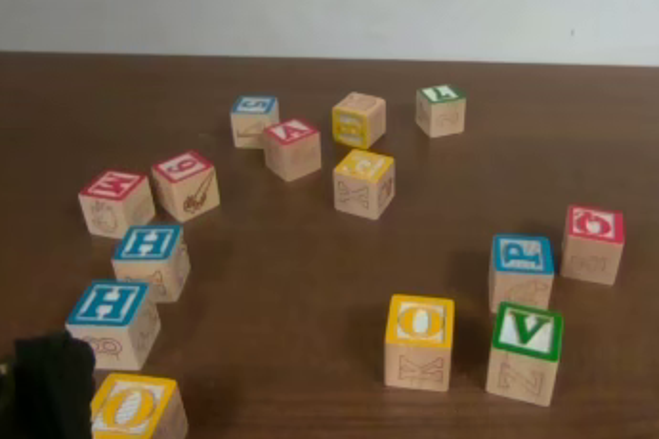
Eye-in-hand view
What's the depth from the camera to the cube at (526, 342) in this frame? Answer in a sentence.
Looking through the camera, the cube at (526, 342) is about 27.6 cm away.
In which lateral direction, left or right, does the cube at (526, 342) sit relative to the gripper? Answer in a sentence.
To line up with the cube at (526, 342), the gripper must shift right.
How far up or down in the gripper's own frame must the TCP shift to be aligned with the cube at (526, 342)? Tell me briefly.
Shift 12.9 cm down.
